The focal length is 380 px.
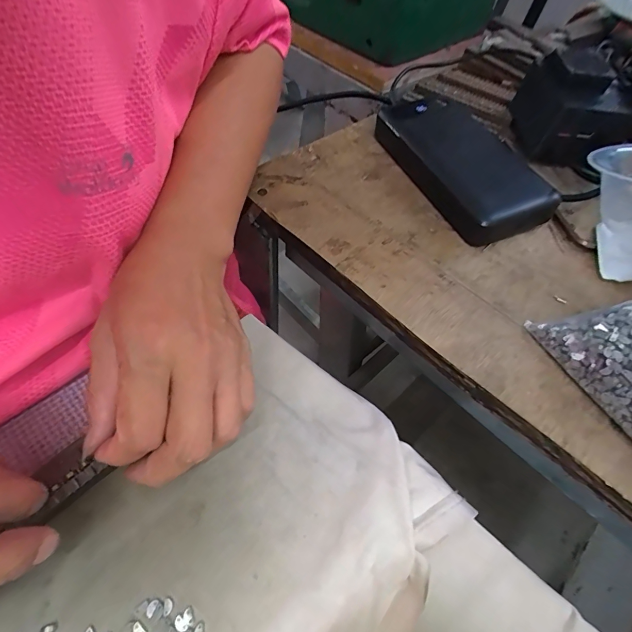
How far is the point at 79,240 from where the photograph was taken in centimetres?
18.0

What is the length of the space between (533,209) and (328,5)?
0.484 meters

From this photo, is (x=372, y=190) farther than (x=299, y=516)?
Yes

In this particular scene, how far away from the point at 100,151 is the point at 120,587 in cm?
19.3

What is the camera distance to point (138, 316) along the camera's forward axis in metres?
0.167

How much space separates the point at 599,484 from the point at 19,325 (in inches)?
12.45

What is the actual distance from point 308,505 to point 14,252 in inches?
7.14

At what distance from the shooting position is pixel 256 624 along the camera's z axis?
0.549ft

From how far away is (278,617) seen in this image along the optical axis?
16.9 centimetres

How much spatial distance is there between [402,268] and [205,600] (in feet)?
0.694

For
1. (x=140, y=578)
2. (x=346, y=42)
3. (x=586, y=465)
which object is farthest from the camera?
(x=346, y=42)

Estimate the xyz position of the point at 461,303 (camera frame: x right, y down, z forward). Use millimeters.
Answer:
(94, -8, 248)

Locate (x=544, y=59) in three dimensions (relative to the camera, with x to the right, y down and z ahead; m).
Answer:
(0.206, -0.232, 0.346)

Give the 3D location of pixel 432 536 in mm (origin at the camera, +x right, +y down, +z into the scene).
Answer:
(57, 109, 190)

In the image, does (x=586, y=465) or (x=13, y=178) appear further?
(x=586, y=465)

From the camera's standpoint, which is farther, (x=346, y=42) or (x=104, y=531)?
(x=346, y=42)

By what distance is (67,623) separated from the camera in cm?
16.2

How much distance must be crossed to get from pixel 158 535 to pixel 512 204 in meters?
0.292

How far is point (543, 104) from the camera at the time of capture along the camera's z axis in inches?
13.94

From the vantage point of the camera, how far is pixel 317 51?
22.58 inches

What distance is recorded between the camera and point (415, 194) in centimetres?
31.2

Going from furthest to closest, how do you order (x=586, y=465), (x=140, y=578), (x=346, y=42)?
(x=346, y=42) → (x=586, y=465) → (x=140, y=578)

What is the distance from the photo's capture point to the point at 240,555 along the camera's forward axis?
0.181 meters
